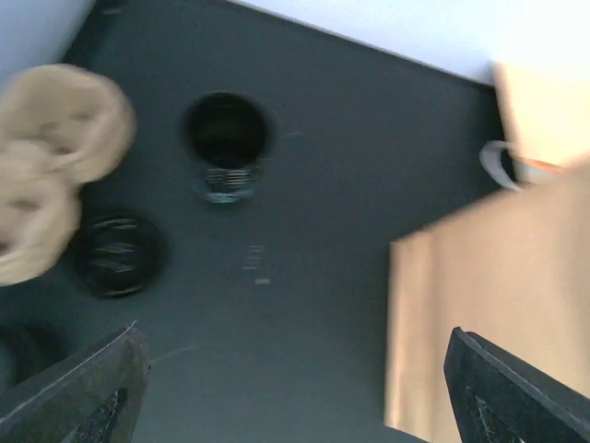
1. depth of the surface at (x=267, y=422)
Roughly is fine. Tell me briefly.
That's 367 millimeters.
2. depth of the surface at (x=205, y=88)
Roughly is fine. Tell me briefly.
That's 487 millimeters.
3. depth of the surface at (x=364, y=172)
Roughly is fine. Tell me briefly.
That's 495 millimeters.
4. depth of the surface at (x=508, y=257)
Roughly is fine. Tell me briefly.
That's 297 millimeters.
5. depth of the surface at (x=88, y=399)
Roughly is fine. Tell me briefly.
That's 69 millimeters.
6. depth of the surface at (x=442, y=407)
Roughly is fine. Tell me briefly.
That's 327 millimeters.
